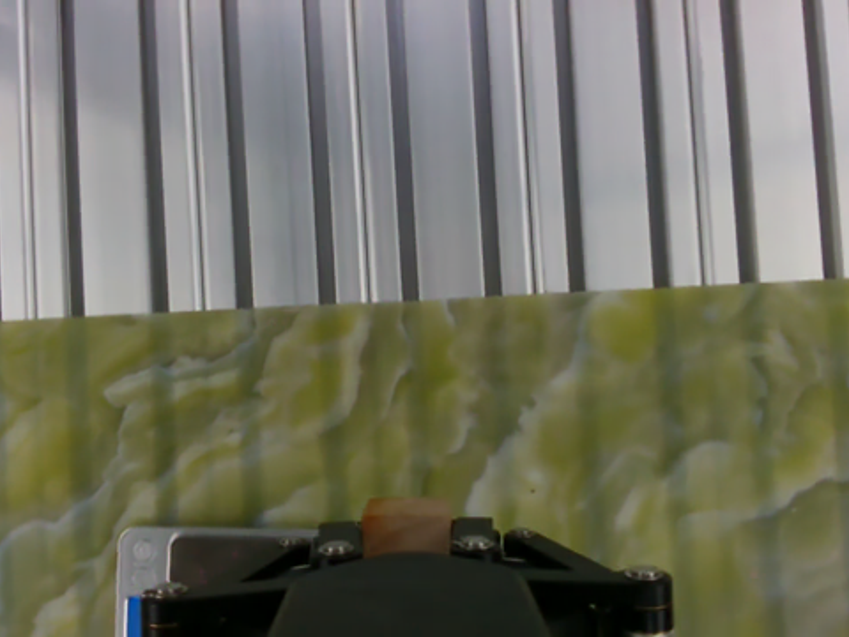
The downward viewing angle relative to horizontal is 86 degrees.
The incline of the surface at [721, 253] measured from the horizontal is 0 degrees.
